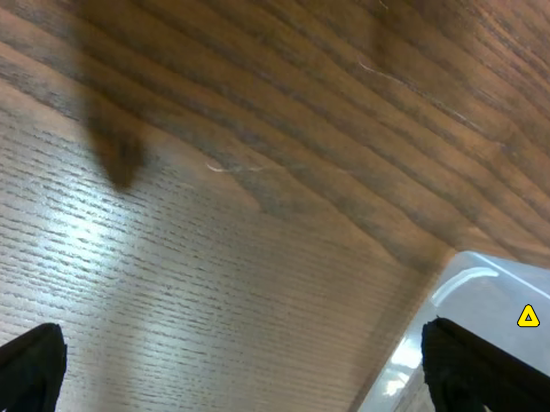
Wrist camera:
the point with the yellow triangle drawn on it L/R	right
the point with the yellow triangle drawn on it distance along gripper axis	10.1 cm
